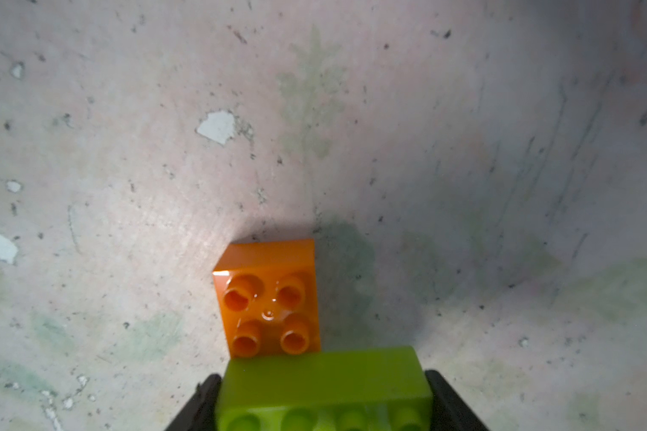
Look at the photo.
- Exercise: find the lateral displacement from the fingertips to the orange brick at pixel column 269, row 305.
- 1.4 cm to the left
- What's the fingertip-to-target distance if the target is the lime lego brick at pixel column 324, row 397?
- About 2.3 cm
